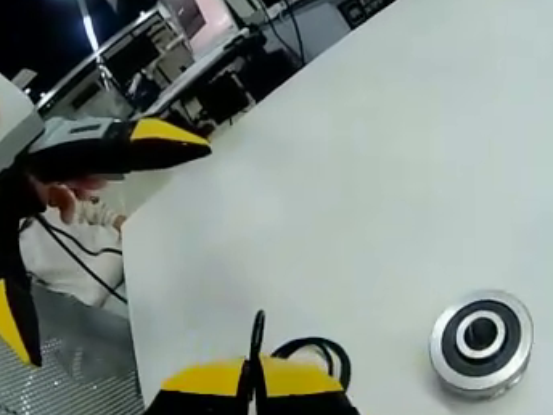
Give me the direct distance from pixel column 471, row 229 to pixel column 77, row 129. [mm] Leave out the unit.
247
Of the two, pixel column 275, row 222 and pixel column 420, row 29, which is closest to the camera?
pixel column 275, row 222
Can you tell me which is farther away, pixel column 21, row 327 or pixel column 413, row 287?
pixel column 413, row 287
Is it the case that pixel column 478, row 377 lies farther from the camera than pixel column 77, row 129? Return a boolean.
False
